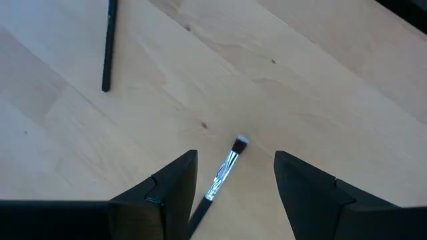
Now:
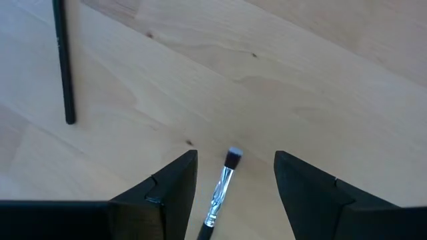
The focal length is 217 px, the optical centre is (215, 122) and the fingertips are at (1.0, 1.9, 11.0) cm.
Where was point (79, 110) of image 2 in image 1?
[114, 80]
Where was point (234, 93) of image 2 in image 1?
[250, 91]
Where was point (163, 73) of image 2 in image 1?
[193, 62]
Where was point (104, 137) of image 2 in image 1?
[132, 108]
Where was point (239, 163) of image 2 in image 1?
[245, 149]
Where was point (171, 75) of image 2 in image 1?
[200, 65]
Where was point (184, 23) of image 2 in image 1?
[219, 23]
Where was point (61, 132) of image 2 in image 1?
[94, 97]
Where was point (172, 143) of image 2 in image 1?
[190, 124]
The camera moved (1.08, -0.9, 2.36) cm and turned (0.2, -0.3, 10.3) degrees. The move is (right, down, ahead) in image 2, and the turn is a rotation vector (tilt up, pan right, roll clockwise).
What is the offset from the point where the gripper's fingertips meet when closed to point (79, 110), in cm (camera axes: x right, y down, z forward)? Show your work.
In image 1: (114, 80)
Lens distortion: small
With the camera's turn undone = (114, 80) rotated by (-0.2, 0.3, -10.3) degrees = (110, 99)
Shift in x = 110 − 79 = 31 px
Pixels from centre = 110 − 215 = -105 px
Depth = (focal length × move right − pixels from centre × move ahead) / shift = (217 × 1.08 − (-105) × 2.36) / 31 = (234.36 − (-247.8)) / 31 = 482.16 / 31 = 15.6 cm
Right of the camera ≈ -10.0 cm
Down from the camera ≈ -0.9 cm
Offset = (right, down, depth) − fingertips = (-10.0, -0.9, 15.6) − (1.0, 1.9, 11.0) = (-11.0, -2.8, 4.6) cm
Between the fingers? no
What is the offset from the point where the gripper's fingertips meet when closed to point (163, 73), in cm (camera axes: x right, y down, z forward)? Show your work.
In image 1: (193, 62)
Lens distortion: small
With the camera's turn undone = (193, 62) rotated by (-0.2, 0.3, -10.3) degrees = (184, 68)
Shift in x = 184 − 163 = 21 px
Pixels from centre = 184 − 215 = -31 px
Depth = (focal length × move right − pixels from centre × move ahead) / shift = (217 × 1.08 − (-31) × 2.36) / 21 = (234.36 − (-73.16)) / 21 = 307.52 / 21 = 14.6 cm
Right of the camera = (x − centre x) × depth / focal length = (163 − 215) × 14.6 / 217 = -3.5 cm
Down from the camera = (y − centre y) × depth / focal length = (73 − 122) × 14.6 / 217 = -3.3 cm
Offset = (right, down, depth) − fingertips = (-3.5, -3.3, 14.6) − (1.0, 1.9, 11.0) = (-4.5, -5.2, 3.6) cm
Between the fingers? no
